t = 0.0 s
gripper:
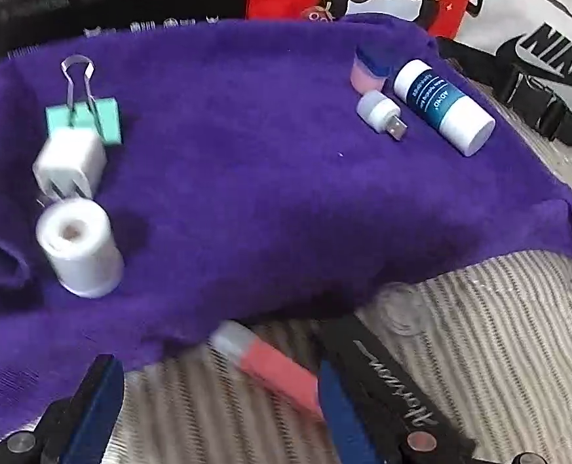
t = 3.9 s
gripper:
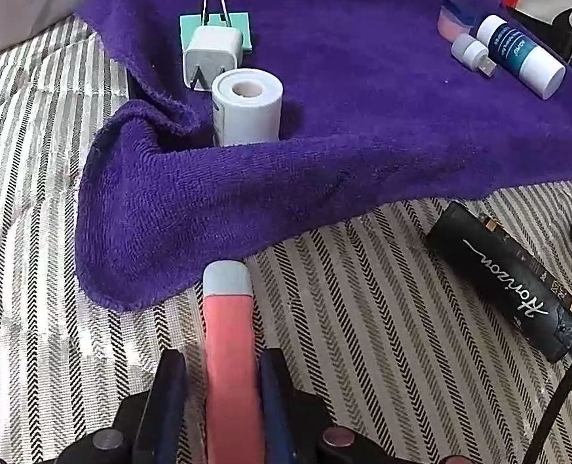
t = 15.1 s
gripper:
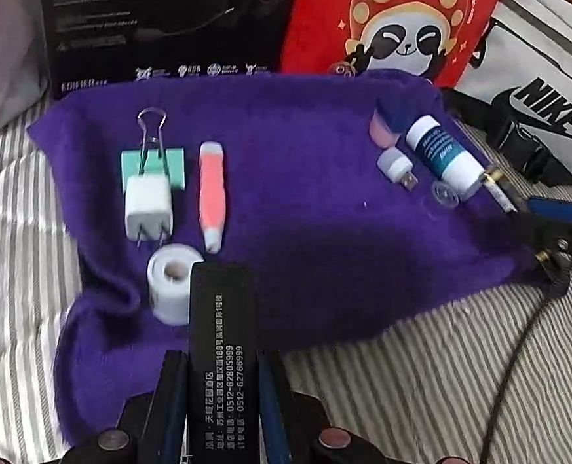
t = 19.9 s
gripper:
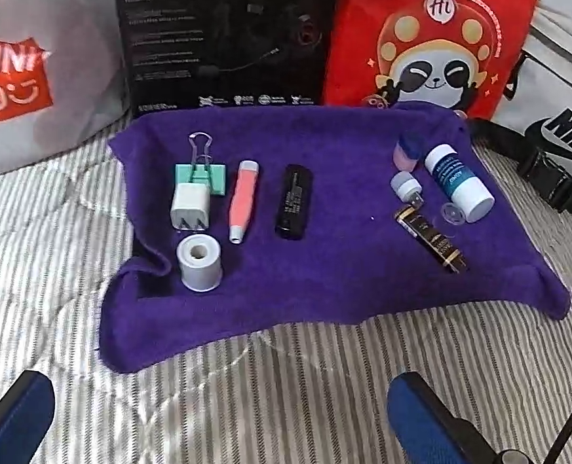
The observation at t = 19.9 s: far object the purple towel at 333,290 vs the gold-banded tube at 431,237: the gold-banded tube
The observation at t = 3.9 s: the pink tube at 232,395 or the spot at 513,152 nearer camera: the pink tube at 232,395
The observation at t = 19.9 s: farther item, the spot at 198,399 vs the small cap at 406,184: the small cap at 406,184
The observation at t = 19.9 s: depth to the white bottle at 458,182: 353 millimetres
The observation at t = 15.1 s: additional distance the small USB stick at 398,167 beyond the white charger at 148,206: 90 millimetres
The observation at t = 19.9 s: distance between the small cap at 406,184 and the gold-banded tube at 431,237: 55 millimetres
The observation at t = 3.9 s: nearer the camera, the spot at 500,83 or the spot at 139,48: the spot at 139,48
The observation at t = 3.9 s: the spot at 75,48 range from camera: 229 millimetres
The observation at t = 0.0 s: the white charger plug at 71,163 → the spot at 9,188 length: 33 millimetres
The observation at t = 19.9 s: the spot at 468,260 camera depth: 332 millimetres
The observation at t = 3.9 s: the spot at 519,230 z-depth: 178 millimetres
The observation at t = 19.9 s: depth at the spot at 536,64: 391 millimetres
